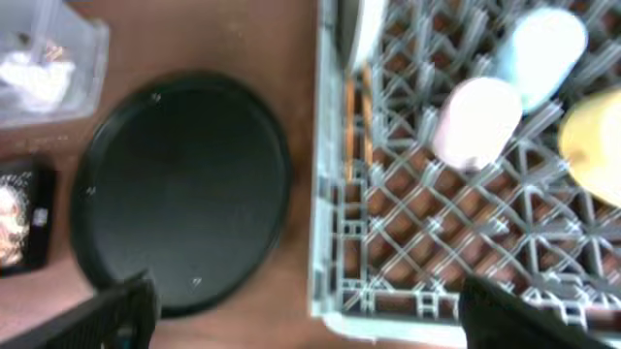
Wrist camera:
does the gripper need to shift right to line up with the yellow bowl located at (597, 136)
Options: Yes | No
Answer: Yes
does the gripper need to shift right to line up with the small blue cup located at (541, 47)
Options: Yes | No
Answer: Yes
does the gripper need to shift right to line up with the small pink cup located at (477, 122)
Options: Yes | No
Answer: Yes
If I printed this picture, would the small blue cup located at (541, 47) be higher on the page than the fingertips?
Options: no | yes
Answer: yes
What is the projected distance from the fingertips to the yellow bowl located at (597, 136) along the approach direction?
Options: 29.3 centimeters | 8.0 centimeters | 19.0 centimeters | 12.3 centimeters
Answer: 19.0 centimeters
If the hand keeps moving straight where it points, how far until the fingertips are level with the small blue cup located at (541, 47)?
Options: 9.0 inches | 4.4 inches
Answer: 9.0 inches
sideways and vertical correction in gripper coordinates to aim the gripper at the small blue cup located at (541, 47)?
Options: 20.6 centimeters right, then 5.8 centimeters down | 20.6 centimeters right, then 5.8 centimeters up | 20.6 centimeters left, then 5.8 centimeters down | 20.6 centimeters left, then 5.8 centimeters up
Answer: 20.6 centimeters right, then 5.8 centimeters up
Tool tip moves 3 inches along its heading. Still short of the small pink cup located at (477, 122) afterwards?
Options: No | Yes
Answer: Yes
